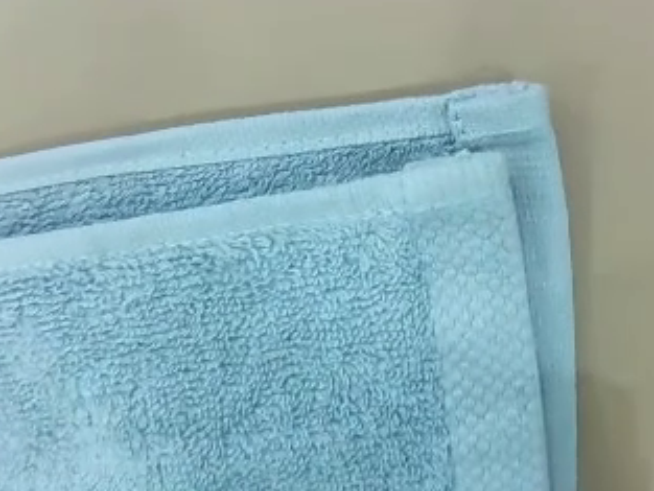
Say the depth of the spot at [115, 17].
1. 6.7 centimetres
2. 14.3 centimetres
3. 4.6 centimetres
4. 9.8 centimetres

2

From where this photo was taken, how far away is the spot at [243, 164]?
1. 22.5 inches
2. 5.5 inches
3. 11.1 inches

2

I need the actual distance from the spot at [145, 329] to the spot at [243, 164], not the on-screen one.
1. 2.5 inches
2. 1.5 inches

2

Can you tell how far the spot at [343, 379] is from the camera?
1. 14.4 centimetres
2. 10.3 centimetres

1

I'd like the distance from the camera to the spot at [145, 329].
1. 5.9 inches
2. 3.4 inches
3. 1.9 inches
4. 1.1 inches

1

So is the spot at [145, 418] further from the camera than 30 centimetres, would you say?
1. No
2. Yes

1

